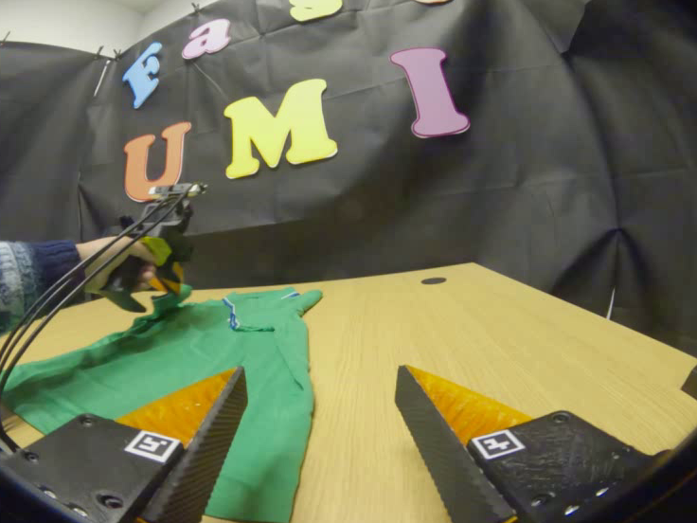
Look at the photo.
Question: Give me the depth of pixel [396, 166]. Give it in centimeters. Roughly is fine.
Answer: Pixel [396, 166] sits about 74 centimeters away.

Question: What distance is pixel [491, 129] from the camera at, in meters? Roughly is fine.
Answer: Maybe 0.65 meters.

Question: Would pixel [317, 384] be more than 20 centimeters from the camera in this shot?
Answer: yep

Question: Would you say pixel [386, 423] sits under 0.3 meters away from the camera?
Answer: yep

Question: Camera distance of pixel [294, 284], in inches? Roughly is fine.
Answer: The depth is 32 inches.

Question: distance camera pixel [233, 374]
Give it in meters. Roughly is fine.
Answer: That's 0.14 meters.

